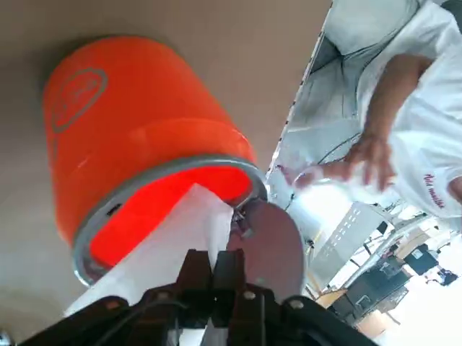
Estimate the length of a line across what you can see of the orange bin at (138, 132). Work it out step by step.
Real size ≈ 14.5 cm
Edges: (52, 181), (216, 101)
Size in pixels = √((216 − 52)² + (181 − 101)²) = 182 px
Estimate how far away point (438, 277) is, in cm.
379.7
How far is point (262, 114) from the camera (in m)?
0.47
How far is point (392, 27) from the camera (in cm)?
64.6
